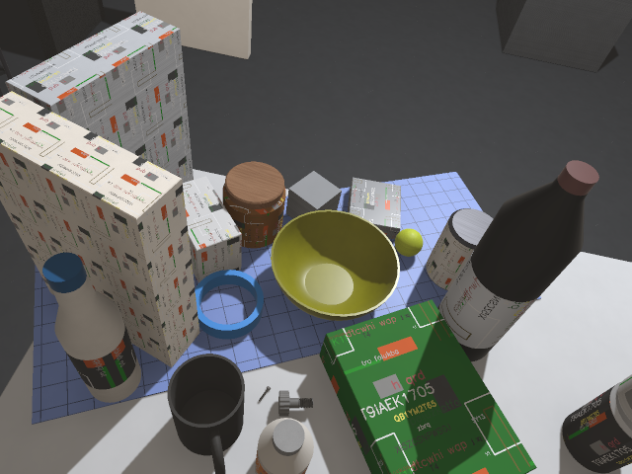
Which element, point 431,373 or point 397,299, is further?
point 397,299

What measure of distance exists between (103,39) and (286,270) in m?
0.360

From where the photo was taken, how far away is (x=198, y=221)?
25.37 inches

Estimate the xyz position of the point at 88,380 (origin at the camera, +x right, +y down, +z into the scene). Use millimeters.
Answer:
(-241, 152, 520)

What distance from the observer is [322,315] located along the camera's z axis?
0.608m

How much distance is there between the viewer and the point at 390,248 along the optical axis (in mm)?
685

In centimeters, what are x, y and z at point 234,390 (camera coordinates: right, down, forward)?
(-9.3, 17.6, 56.2)

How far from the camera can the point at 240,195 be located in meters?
0.657

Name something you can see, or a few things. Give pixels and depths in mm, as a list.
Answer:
- box (210, 230): 638 mm
- bottle (92, 331): 453 mm
- jar (255, 201): 653 mm

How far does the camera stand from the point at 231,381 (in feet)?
1.805

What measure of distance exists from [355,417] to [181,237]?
0.931 ft

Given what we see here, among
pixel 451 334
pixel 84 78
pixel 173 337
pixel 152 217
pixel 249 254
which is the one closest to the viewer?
pixel 152 217

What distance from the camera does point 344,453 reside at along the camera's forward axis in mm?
567

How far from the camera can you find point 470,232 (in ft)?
2.154

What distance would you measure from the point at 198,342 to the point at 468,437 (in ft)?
1.115

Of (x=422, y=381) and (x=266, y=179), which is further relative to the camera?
(x=266, y=179)

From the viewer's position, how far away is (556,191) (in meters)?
0.458

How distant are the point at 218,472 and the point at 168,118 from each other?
42.3 centimetres
